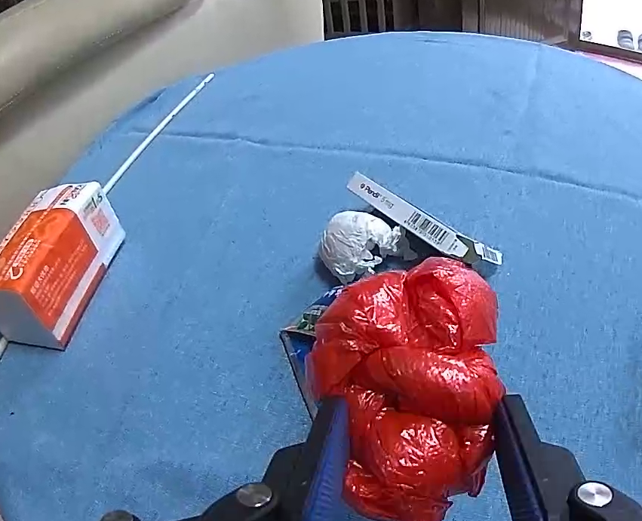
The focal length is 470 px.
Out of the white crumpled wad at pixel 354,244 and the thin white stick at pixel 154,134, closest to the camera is the white crumpled wad.
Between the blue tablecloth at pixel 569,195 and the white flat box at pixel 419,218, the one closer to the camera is the white flat box.
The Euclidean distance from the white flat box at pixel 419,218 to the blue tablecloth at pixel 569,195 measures 0.155 m.
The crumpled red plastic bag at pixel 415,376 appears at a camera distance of 0.112 m.
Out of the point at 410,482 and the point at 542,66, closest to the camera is the point at 410,482.
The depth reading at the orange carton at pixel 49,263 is 0.321 m.
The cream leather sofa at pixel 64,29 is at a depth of 0.510 m.
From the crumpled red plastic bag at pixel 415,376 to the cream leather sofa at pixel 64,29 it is 0.655 m.
